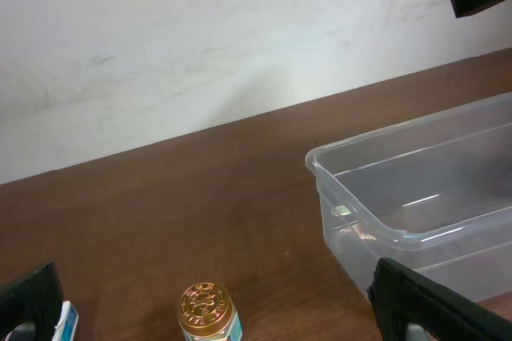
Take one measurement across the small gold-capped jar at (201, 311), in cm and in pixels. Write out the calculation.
Actual size ≈ 4.0 cm
Opposite edges: (179, 311), (236, 311)
Size in pixels = 236 - 179 = 57 px
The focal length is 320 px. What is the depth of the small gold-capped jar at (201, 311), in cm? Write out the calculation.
Depth = focal length * actual size / size in pixels = 320 * 4.0 / 57 = 22.5 cm
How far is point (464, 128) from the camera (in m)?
0.317
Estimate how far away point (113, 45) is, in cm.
53.2
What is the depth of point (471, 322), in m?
0.060
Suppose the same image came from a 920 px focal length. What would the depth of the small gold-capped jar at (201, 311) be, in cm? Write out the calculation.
Depth = focal length * actual size / size in pixels = 920 * 4.0 / 57 = 64.6 cm
